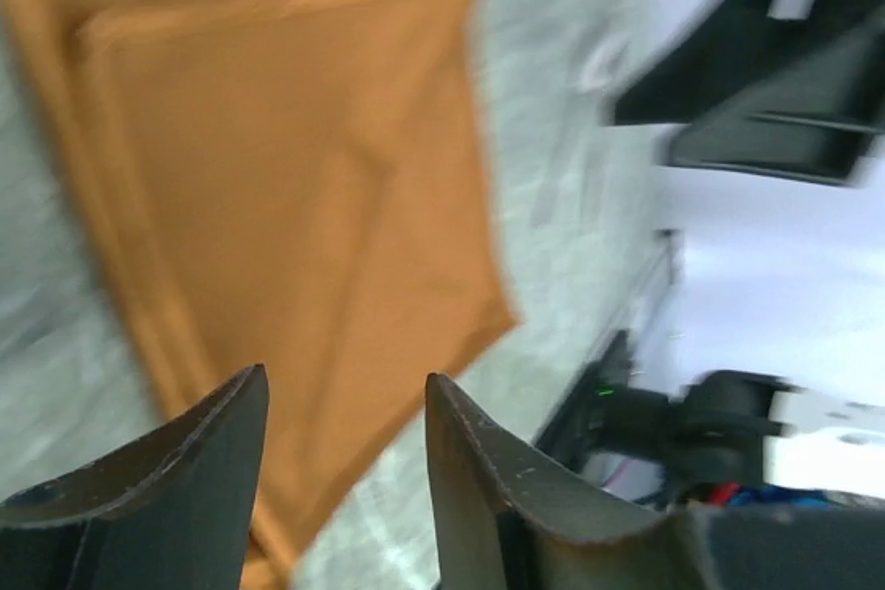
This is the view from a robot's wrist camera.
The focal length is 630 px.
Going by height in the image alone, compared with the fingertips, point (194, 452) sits lower.
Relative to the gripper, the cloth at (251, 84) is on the left.
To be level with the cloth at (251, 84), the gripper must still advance 13.6 cm.
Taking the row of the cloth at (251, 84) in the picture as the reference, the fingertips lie below it.
